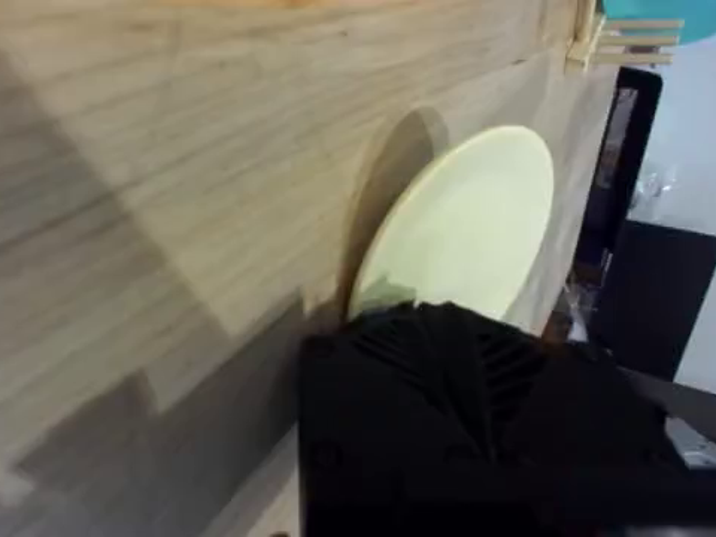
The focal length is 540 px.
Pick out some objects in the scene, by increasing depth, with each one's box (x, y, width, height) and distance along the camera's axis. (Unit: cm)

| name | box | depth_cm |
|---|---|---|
| pale yellow plate | [349, 127, 204, 192] | 18.6 |
| wooden rack | [567, 0, 118, 72] | 44.6 |
| black monitor | [576, 67, 86, 204] | 131.5 |

